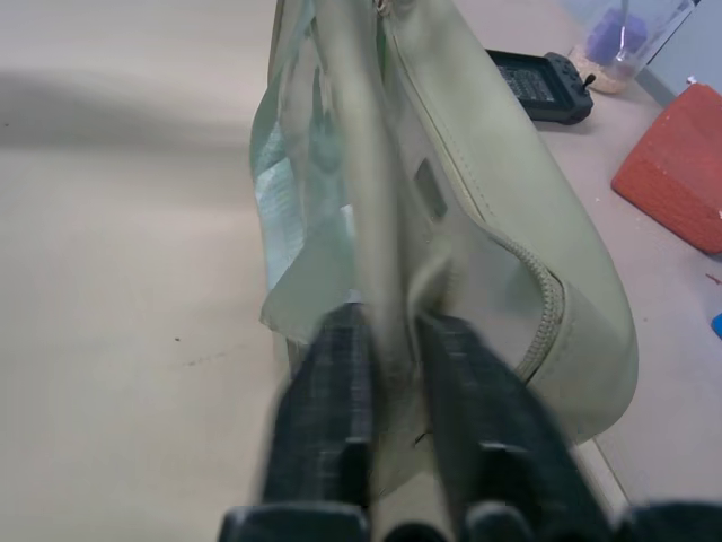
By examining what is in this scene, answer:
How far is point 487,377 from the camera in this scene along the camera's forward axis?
0.072 m

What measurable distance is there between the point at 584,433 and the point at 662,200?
402mm

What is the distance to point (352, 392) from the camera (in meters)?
0.067

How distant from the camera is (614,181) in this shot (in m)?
0.443

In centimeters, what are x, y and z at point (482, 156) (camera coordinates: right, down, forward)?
(3.7, -3.4, 13.2)

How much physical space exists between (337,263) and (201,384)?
0.146m

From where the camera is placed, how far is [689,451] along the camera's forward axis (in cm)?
28.6

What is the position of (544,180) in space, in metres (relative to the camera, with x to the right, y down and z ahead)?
(0.054, -0.026, 0.128)

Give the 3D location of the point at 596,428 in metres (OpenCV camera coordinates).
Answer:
(0.059, 0.039, 0.110)

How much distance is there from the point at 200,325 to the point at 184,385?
34 millimetres

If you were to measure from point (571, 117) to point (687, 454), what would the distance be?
34.5cm

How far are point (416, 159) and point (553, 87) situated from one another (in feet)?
1.429

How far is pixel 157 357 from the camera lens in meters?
0.228

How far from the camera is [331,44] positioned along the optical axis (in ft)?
0.412

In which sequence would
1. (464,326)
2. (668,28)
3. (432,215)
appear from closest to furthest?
1. (464,326)
2. (432,215)
3. (668,28)

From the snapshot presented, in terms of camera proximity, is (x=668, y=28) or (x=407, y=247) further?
(x=668, y=28)

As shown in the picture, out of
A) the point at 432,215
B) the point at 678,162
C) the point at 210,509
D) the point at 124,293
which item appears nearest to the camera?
the point at 432,215

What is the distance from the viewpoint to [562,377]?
0.319 feet

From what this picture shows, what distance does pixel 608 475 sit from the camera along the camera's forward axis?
10.27 inches

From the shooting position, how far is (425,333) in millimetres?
88

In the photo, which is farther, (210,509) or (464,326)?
(210,509)

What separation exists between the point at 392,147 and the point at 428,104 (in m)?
0.042

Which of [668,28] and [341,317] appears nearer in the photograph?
[341,317]
